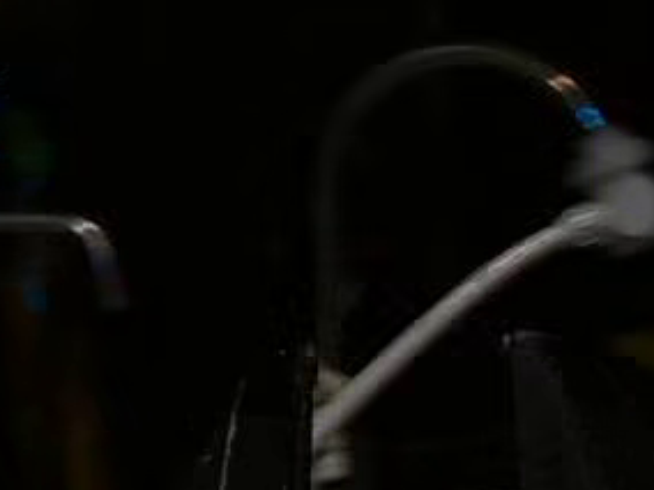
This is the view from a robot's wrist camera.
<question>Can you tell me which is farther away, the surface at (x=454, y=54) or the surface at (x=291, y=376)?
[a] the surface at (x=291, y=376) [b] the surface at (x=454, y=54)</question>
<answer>[b] the surface at (x=454, y=54)</answer>
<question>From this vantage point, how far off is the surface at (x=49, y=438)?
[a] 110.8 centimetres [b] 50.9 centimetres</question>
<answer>[b] 50.9 centimetres</answer>
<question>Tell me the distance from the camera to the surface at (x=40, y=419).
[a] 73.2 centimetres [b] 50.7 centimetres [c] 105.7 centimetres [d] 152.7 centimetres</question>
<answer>[b] 50.7 centimetres</answer>
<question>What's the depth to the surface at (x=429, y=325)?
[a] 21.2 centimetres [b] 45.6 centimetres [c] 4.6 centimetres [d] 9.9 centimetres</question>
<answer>[b] 45.6 centimetres</answer>
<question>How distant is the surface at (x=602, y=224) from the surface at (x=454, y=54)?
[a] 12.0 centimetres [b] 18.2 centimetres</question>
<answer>[a] 12.0 centimetres</answer>
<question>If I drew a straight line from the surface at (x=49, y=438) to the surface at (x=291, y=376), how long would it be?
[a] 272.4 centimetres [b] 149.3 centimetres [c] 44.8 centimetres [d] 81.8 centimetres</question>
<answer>[c] 44.8 centimetres</answer>
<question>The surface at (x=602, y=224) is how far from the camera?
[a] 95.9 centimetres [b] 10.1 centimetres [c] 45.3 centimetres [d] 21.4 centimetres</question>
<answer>[c] 45.3 centimetres</answer>
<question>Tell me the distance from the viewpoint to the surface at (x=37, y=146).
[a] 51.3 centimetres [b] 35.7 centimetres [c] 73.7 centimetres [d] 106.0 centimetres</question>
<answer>[a] 51.3 centimetres</answer>
